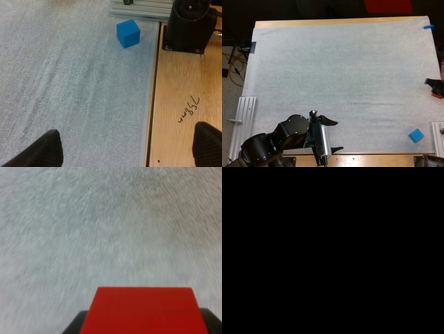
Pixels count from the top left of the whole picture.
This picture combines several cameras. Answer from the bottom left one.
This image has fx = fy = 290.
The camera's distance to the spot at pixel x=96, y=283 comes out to 246mm.
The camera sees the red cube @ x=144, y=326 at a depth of 94mm.
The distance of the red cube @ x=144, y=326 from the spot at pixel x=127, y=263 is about 145mm.
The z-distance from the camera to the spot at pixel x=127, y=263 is 239mm.
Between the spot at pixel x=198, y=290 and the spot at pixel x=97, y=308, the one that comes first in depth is the spot at pixel x=97, y=308.
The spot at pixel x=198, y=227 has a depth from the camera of 225mm.
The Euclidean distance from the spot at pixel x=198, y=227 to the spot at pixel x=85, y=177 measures 98mm.
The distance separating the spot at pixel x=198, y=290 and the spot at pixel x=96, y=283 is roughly 86mm.
